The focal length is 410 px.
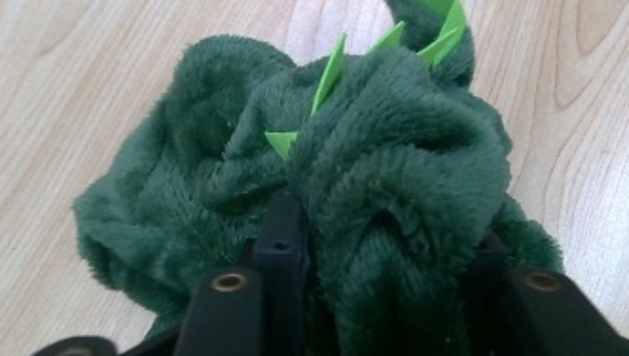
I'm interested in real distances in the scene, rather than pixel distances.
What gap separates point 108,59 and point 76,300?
107 millimetres

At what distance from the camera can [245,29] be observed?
190 millimetres

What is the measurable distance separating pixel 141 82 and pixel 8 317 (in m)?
0.12

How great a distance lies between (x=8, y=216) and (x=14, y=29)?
0.285 feet

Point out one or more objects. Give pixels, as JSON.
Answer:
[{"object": "plush toy", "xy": [364, 182]}]

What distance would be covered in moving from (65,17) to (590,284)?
0.857 feet

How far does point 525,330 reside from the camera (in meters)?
0.06

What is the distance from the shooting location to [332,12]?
0.19 metres

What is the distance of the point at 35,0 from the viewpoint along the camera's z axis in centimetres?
19.5

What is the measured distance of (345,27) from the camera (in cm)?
18.9

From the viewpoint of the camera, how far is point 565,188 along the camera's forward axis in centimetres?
17.5

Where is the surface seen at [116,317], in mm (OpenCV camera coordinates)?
(-84, 59, 172)

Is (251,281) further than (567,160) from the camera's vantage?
No

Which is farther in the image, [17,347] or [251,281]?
[17,347]

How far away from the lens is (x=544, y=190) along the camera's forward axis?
0.17 m

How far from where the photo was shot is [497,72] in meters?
0.18

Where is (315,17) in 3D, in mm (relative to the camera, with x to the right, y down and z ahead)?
(1, -73, 190)
